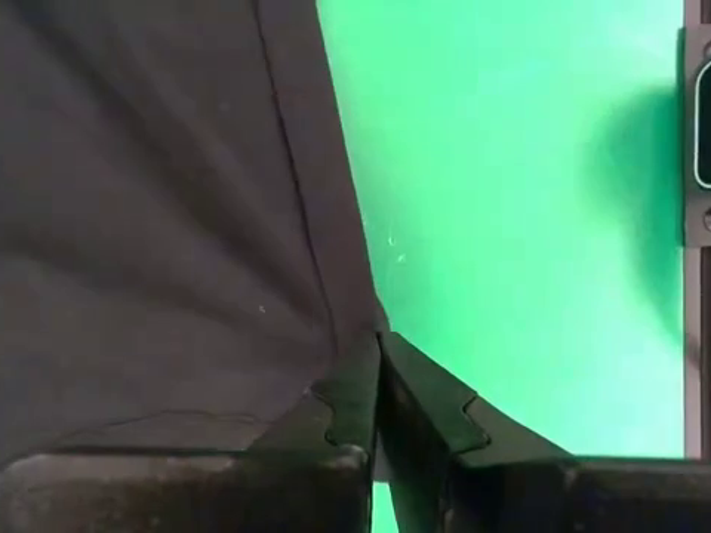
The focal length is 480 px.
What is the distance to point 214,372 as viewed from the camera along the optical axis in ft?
0.540

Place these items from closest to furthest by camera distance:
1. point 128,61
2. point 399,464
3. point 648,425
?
1. point 399,464
2. point 128,61
3. point 648,425

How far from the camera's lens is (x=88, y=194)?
155mm

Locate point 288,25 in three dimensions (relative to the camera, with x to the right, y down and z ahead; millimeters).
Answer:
(-23, -82, 162)

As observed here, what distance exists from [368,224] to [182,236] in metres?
0.066

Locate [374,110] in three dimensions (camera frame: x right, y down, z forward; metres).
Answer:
(0.006, -0.056, 0.175)

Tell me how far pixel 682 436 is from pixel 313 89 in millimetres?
190

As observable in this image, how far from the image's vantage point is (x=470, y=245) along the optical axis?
18.1 centimetres

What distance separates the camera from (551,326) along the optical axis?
0.186 m

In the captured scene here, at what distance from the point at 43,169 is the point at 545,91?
0.588ft

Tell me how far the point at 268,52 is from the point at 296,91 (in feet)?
0.053

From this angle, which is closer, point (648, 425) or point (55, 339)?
point (55, 339)

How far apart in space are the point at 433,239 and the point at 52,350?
13.9 cm

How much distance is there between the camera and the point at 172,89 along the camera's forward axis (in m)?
0.155

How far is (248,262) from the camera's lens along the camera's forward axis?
162mm

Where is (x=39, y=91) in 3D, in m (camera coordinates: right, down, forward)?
(-0.106, -0.059, 0.152)

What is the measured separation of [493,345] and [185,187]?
125 millimetres

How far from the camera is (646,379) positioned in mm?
190

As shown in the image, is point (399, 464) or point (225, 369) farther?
point (225, 369)

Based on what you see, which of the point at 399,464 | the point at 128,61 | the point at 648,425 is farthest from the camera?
the point at 648,425

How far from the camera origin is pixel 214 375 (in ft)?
0.541

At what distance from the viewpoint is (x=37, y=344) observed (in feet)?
0.505

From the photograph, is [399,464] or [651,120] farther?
[651,120]
